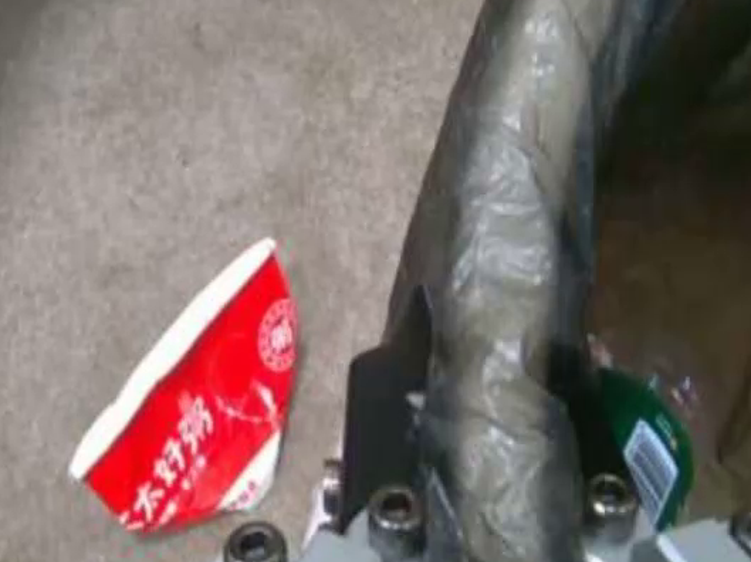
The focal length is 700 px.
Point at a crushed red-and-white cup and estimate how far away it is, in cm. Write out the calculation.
Pixel: (196, 406)
Edge pixels: (153, 348), (279, 448)
Span in pixels = sqrt((279 - 153)^2 + (448 - 348)^2) = 161 px
True span ≈ 10.0 cm
Distance = focal length * true span / span in pixels = 700 * 10.0 / 161 = 43.5 cm
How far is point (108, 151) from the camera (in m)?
0.609
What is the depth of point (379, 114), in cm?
66.0
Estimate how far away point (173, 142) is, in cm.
62.0
